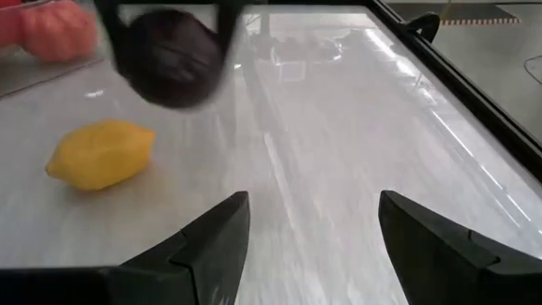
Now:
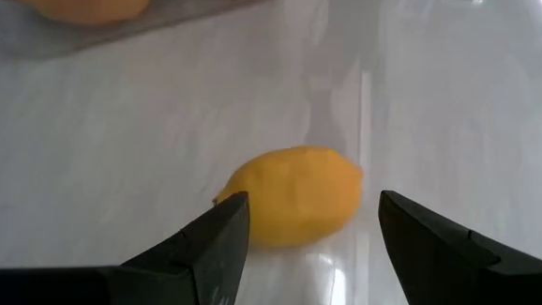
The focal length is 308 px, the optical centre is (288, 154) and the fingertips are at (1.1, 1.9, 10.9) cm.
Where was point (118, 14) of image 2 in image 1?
out of view
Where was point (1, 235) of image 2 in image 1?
out of view
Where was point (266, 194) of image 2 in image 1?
[76, 149]
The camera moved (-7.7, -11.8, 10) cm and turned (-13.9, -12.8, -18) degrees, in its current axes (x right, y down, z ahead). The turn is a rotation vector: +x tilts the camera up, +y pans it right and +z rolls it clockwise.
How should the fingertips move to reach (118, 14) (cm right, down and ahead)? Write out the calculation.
In image 1: out of view, so can't triangulate
Estimated depth ≈ 21.2 cm
Right of the camera ≈ -11.8 cm
Down from the camera ≈ -9.8 cm
Offset = (right, down, depth) - fingertips = (-11.8, -9.8, 21.2) - (1.1, 1.9, 10.9) = (-12.9, -11.7, 10.3) cm
Between the fingers? no
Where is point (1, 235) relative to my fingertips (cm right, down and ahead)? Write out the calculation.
In image 1: out of view, so can't triangulate
Estimated depth ≈ 15.8 cm
Right of the camera ≈ -14.9 cm
Down from the camera ≈ 4.2 cm
Offset = (right, down, depth) - fingertips = (-14.9, 4.2, 15.8) - (1.1, 1.9, 10.9) = (-16.0, 2.3, 4.9) cm
Between the fingers? no
